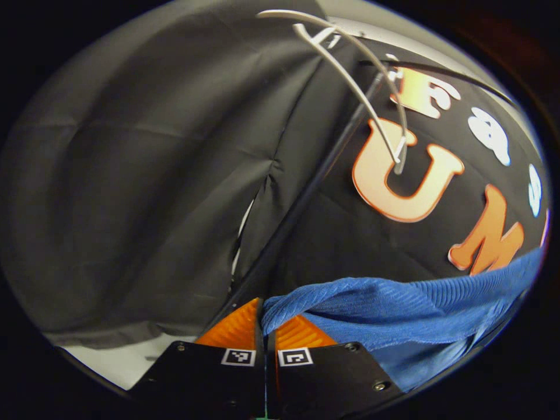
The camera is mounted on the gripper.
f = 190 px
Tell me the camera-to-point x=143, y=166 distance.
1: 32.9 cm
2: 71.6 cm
1
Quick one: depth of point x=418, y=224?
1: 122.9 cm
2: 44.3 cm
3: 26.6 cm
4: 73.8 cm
2
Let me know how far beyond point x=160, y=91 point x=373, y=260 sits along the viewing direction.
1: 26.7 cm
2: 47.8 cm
1
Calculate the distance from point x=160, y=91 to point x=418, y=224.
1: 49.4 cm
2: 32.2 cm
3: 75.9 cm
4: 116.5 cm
3
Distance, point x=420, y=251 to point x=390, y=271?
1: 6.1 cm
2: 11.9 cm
2
